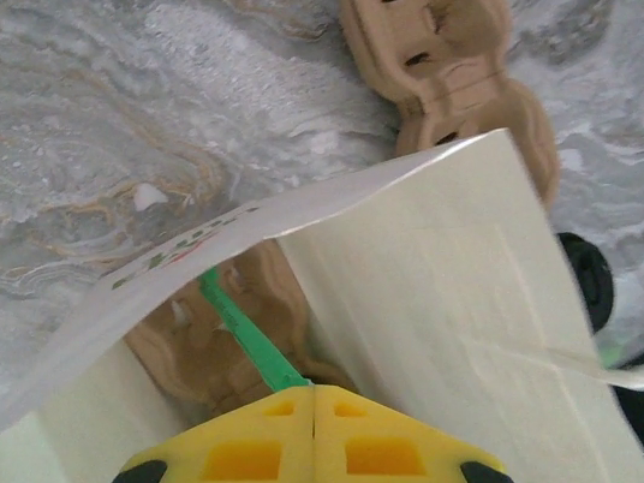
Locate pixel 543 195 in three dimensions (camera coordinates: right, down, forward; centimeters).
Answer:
(15.8, -3.3, 34.0)

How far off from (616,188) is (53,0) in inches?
19.30

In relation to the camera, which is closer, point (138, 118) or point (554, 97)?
point (138, 118)

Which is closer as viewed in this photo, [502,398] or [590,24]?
[502,398]

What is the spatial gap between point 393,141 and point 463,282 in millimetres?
253

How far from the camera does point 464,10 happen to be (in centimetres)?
33.0

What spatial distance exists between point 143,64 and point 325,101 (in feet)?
0.429

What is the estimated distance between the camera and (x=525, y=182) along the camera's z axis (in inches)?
3.94

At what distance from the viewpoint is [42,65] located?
0.961ft

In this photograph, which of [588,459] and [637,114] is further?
[637,114]

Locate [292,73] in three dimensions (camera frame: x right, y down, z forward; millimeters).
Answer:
(-22, -124, 346)

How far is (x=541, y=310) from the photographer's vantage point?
116mm

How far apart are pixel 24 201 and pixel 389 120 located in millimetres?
266

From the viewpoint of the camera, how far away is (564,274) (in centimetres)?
10.5

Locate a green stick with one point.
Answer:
[243,326]

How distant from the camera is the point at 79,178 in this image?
30.4cm

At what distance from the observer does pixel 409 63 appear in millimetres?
347

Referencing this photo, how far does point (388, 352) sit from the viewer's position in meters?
0.234
